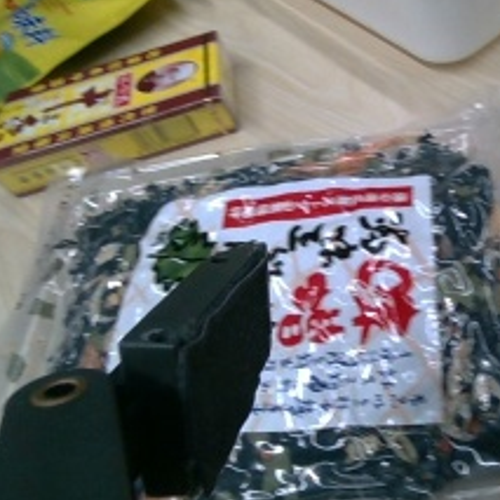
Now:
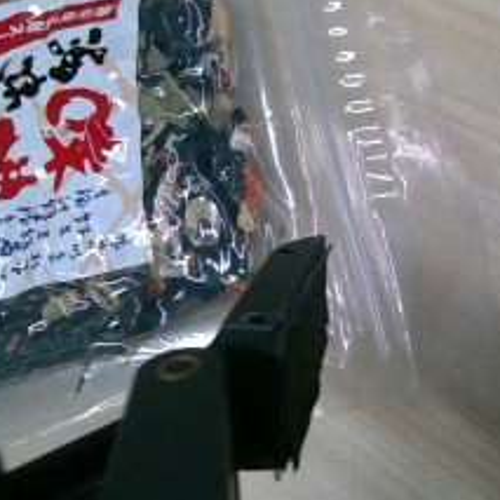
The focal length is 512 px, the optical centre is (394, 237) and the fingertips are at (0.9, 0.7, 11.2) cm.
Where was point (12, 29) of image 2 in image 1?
[325, 199]
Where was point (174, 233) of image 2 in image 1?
[464, 401]
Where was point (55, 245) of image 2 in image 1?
[359, 391]
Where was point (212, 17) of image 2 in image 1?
[492, 220]
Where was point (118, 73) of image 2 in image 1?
[419, 254]
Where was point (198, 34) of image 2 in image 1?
[481, 231]
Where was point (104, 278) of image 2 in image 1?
[402, 430]
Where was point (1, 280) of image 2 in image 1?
[310, 413]
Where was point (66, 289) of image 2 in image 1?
[369, 434]
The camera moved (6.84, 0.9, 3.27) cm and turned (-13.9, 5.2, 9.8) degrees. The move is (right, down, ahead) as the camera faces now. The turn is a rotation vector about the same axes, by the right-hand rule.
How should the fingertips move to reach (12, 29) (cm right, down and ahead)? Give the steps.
Match in image 1: (325, 199)
Lens distortion: small
With the camera's turn undone = (325, 199) rotated by (13.9, -5.2, -9.8) degrees = (256, 86)
Parallax in x = 256 − 12 = 244 px
Pixels from centre = 256 − 394 = -138 px
Depth = (focal length × move right − pixels from centre × move ahead) / parallax = (512 × 6.84 − (-138) × 3.27) / 244 = (3502.08 − (-451.26)) / 244 = 3953.34 / 244 = 16.2 cm
Right of the camera ≈ -12.2 cm
Down from the camera ≈ -6.7 cm
Offset = (right, down, depth) − fingertips = (-12.2, -6.7, 16.2) − (0.9, 0.7, 11.2) = (-13.1, -7.4, 5.0) cm
Is that point where the fingertips would close? no
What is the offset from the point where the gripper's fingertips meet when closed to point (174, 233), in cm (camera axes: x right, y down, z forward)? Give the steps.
Match in image 1: (464, 401)
Lens distortion: small
With the camera's turn undone = (464, 401) rotated by (13.9, -5.2, -9.8) degrees = (430, 262)
Parallax in x = 430 − 174 = 256 px
Pixels from centre = 430 − 394 = 36 px
Depth = (focal length × move right − pixels from centre × move ahead) / parallax = (512 × 6.84 − 36 × 3.27) / 256 = (3502.08 − 117.72) / 256 = 3384.36 / 256 = 13.2 cm
Right of the camera = (x − centre x) × depth / focal length = (174 − 394) × 13.2 / 512 = -5.7 cm
Down from the camera = (y − centre y) × depth / focal length = (233 − 237) × 13.2 / 512 = -0.1 cm
Offset = (right, down, depth) − fingertips = (-5.7, -0.1, 13.2) − (0.9, 0.7, 11.2) = (-6.6, -0.8, 2.0) cm
Is that point where the fingertips would close? no
